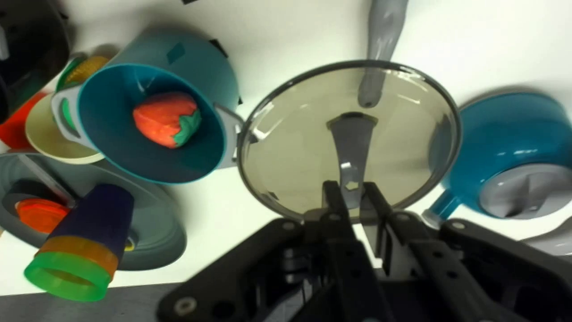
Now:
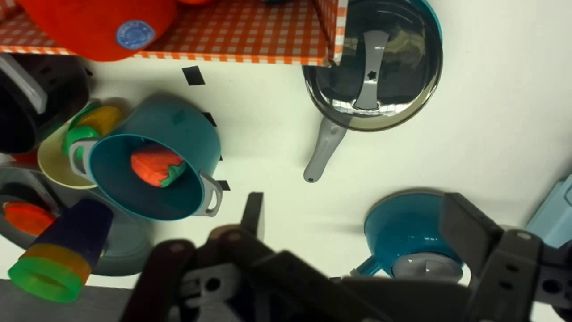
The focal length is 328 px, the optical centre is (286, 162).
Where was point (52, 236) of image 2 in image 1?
[67, 227]
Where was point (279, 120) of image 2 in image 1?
[304, 31]
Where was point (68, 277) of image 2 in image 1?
[91, 270]
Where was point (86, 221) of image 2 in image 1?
[103, 207]
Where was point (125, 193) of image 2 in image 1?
[135, 158]
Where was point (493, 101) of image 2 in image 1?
out of view
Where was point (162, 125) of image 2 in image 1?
[158, 53]
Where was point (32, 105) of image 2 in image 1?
out of view
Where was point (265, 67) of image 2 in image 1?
out of view
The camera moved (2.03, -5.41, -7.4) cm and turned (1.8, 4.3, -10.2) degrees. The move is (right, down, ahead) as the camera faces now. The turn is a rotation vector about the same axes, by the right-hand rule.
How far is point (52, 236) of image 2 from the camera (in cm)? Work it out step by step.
Match in image 1: (67, 227)
Lens distortion: small
Without the rotation = (67, 227) rotated by (-1.8, -4.3, 10.2) degrees = (19, 197)
Shift in y = 197 - 236 = -39 px
Pixels from centre = 197 - 162 = 35 px
Depth = (focal length * move down - pixels from centre * move ahead) / shift = (328 * (-5.41) - 35 * (-7.4)) / (-39) = (-1774.48 - (-259)) / (-39) = -1515.48 / (-39) = 38.9 cm
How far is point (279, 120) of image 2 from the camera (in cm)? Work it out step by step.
Match in image 1: (304, 31)
Lens distortion: small
Without the rotation = (304, 31) rotated by (-1.8, -4.3, 10.2) degrees = (301, 46)
Shift in y = 46 - 120 = -74 px
Pixels from centre = 46 - 162 = -116 px
Depth = (focal length * move down - pixels from centre * move ahead) / shift = (328 * (-5.41) - (-116) * (-7.4)) / (-74) = (-1774.48 - 858.4) / (-74) = -2632.88 / (-74) = 35.6 cm
